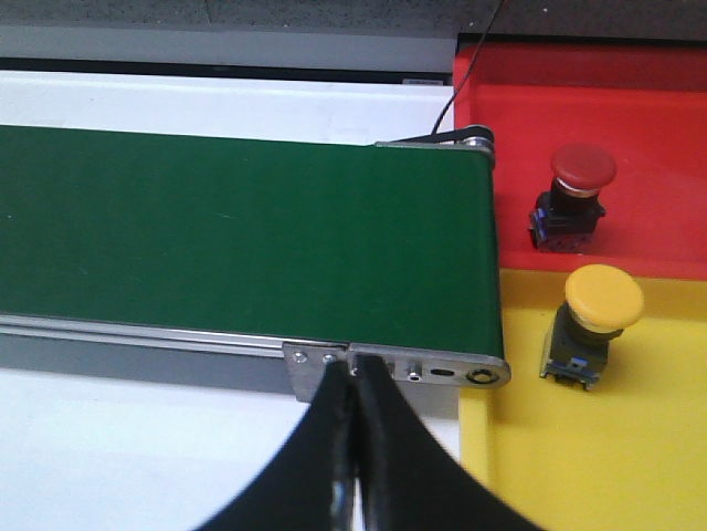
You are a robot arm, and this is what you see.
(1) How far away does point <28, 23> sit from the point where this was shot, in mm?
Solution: 522 millimeters
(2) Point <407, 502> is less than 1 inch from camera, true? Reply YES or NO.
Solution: NO
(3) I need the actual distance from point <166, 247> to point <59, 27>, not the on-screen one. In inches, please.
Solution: 13.3 inches
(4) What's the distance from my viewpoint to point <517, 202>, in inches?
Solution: 16.6 inches
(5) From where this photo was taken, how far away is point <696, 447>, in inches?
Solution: 11.9 inches
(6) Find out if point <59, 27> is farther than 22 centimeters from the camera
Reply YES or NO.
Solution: YES
